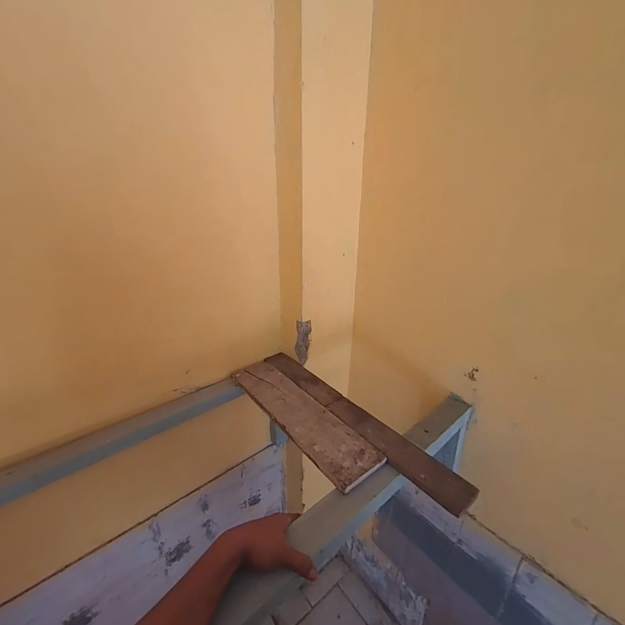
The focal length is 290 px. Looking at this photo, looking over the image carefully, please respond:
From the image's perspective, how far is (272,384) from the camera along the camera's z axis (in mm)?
814

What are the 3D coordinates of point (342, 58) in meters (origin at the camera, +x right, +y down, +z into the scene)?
(0.078, -0.658, 0.767)

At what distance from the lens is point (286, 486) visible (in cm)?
114.7

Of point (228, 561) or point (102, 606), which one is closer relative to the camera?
point (228, 561)

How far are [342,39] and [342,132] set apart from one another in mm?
204

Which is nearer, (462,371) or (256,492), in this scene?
(462,371)

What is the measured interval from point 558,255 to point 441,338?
1.057ft

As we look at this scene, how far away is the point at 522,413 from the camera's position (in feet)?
2.367

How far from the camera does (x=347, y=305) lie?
1023 mm

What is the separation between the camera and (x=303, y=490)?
1087mm

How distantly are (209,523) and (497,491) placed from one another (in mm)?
885

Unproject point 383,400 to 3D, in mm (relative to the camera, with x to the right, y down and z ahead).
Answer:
(243, 299, 993)

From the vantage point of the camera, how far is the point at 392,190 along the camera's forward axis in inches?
33.62

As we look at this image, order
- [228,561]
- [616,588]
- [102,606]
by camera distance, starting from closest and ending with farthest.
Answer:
1. [228,561]
2. [616,588]
3. [102,606]

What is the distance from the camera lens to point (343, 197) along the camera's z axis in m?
0.886

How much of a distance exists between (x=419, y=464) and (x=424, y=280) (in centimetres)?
48.9

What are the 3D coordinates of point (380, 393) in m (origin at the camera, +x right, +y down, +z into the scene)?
(0.235, 0.277, 1.000)

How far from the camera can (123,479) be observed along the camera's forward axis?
2.809 feet

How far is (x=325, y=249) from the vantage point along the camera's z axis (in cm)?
87.9

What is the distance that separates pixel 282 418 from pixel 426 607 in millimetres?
1028

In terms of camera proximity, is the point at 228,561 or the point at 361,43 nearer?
the point at 228,561

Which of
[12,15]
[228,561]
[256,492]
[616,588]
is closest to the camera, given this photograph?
[228,561]

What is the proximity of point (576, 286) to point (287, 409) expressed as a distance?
2.280 feet
